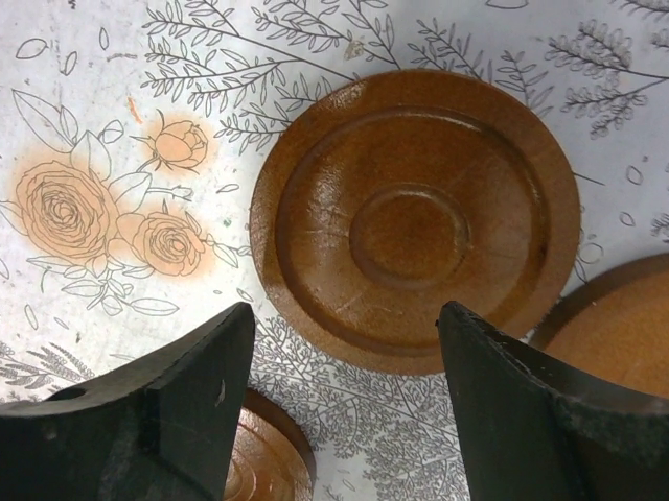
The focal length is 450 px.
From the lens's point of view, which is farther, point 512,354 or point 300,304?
point 300,304

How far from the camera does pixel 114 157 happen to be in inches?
6.44

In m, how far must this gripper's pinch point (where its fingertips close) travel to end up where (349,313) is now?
0.021

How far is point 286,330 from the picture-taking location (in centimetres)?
18.5

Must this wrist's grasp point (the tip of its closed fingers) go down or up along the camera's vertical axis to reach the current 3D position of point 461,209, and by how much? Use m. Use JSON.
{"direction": "up", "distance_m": 0.034}

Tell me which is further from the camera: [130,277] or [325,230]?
[130,277]

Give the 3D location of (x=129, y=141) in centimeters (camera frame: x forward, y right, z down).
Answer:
(16.0, -7.2, -3.8)

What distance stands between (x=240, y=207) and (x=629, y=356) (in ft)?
0.501

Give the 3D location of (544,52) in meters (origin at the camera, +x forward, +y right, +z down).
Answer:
(0.133, 0.063, -0.059)

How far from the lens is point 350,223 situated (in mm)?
155

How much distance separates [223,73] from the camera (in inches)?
5.79

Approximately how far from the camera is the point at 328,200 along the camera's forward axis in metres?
0.152

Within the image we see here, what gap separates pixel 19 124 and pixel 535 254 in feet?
0.610

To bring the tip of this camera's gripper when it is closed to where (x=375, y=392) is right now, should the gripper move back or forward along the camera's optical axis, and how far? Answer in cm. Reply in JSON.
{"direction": "forward", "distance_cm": 4.4}

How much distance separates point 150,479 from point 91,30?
0.139m

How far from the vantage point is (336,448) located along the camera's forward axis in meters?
0.209

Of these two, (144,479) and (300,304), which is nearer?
(144,479)

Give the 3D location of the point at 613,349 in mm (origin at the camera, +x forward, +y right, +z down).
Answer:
(160, 102, 36)

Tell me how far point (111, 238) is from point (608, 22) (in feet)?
0.603

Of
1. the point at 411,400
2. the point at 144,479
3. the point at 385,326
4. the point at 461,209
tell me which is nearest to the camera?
the point at 144,479

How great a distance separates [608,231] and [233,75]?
0.448ft

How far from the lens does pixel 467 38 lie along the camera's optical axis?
134mm

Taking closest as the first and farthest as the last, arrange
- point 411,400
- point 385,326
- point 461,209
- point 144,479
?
point 144,479
point 461,209
point 385,326
point 411,400

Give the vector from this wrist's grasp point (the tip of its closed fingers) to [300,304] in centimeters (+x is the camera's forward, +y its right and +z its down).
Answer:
(1.7, -1.6, 0.0)

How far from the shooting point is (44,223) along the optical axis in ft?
0.587

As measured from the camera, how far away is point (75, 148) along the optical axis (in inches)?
6.47

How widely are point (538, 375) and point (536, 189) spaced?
7.7 centimetres
